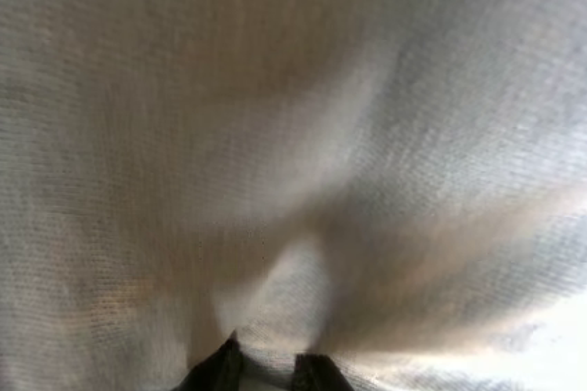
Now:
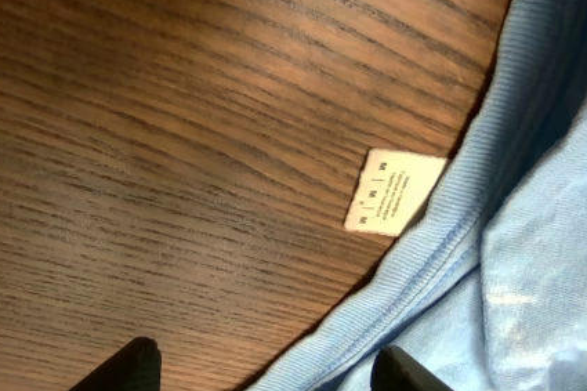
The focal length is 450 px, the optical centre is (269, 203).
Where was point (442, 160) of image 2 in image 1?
out of view
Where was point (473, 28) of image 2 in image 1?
out of view
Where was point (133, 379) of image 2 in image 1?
on the gripper
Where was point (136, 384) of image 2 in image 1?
on the gripper
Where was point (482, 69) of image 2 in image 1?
out of view
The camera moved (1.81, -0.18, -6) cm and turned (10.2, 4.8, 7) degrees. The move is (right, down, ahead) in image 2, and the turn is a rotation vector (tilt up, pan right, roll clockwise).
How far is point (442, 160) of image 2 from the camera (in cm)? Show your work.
In image 1: out of view, so can't triangulate
Depth ≈ 12.6 cm
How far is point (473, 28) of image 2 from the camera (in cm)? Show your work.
In image 1: out of view, so can't triangulate
Depth ≈ 10.9 cm
